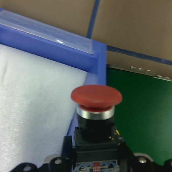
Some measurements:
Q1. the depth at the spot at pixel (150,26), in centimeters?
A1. Depth: 34.2 cm.

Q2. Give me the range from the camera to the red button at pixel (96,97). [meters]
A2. I'd say 0.119 m.

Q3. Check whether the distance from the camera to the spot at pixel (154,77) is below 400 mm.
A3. Yes.

